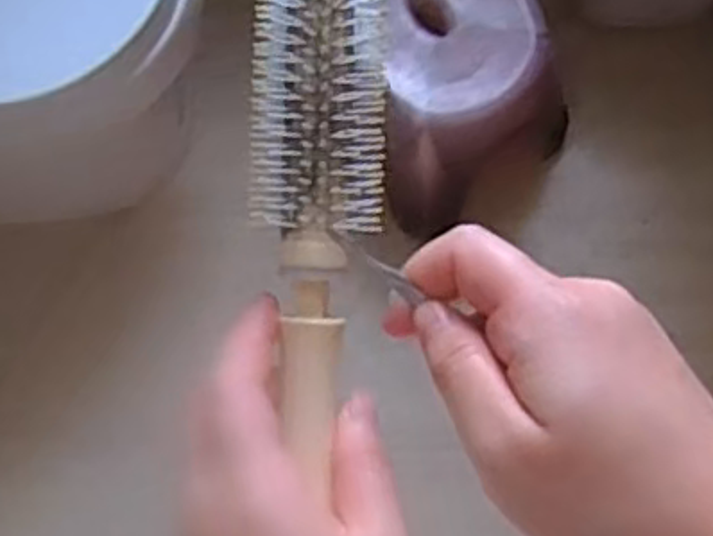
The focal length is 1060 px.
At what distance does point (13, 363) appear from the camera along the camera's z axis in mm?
1337

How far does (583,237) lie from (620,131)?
194 millimetres

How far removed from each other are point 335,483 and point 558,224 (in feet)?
3.426

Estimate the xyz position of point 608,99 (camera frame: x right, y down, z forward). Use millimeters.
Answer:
(339, -227, 1418)

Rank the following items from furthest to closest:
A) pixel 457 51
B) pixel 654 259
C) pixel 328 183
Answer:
pixel 654 259
pixel 457 51
pixel 328 183

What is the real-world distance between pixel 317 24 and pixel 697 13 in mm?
1099

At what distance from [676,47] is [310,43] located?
1.125 m

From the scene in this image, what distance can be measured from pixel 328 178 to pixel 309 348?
0.168 feet

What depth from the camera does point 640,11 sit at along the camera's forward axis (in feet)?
4.357

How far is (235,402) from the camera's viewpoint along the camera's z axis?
303 mm

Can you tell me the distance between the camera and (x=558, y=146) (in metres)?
1.299

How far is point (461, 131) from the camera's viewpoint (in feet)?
3.584

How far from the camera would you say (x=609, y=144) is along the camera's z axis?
1.439 meters

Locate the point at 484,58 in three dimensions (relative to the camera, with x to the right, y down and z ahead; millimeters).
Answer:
(133, -217, 1096)

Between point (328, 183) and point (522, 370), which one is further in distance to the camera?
point (328, 183)

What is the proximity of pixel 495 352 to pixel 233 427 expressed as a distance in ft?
0.251

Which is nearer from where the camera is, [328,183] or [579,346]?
[579,346]

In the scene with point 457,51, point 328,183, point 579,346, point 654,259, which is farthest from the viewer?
point 654,259

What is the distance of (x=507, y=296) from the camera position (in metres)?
0.284

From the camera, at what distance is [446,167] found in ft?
3.790

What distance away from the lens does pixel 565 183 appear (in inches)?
51.52

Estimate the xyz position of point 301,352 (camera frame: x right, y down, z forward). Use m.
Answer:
(-0.016, 0.025, 0.320)

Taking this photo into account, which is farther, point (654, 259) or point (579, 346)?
point (654, 259)
